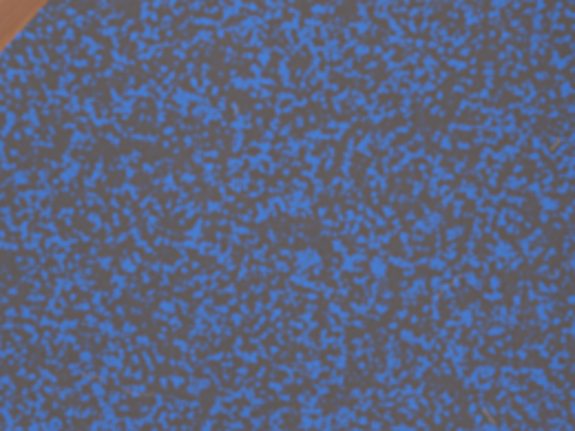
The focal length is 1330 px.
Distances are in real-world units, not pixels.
How far are the point at column 140, row 259 and the point at column 560, row 38 from each other?
about 0.078 metres
how far is the point at column 51, row 180 from the point at column 195, row 85 in real life
about 0.028 metres
Depth reading at the point at column 51, row 180?
about 0.217 metres
How far does the camera sit from the point at column 560, row 38?
about 0.221 metres
Along the viewing direction, how far away is the point at column 140, row 259?
about 0.221 metres
